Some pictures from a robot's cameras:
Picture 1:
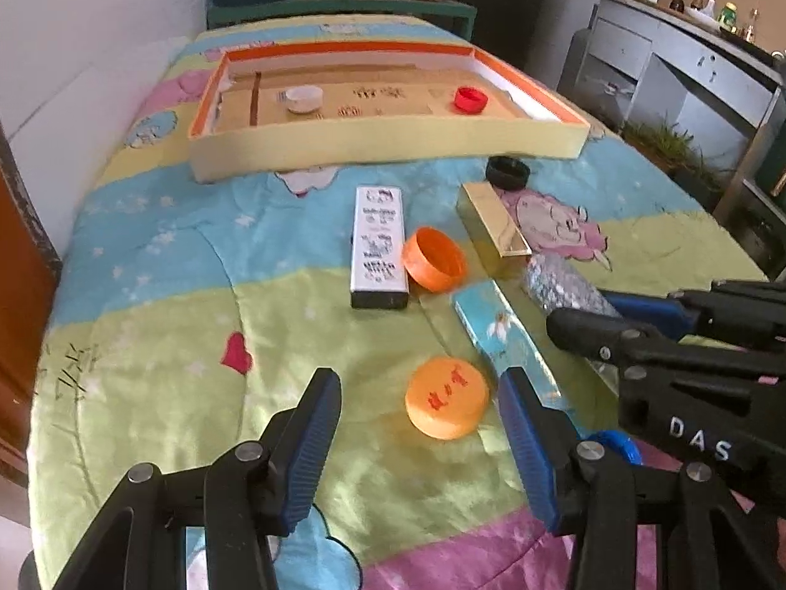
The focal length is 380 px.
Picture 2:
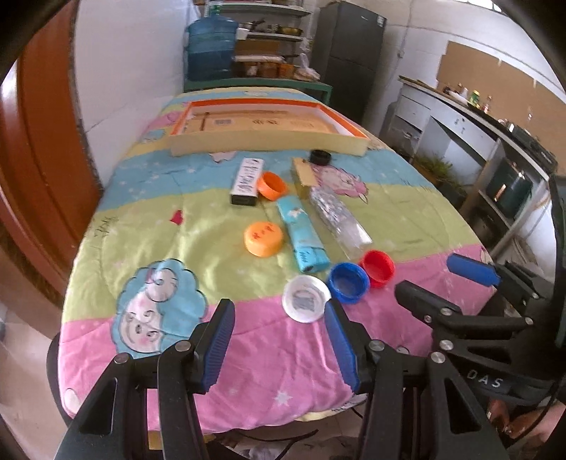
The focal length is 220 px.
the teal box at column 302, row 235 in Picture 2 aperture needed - 0.02 meters
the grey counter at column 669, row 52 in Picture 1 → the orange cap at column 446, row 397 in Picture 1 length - 1.44 meters
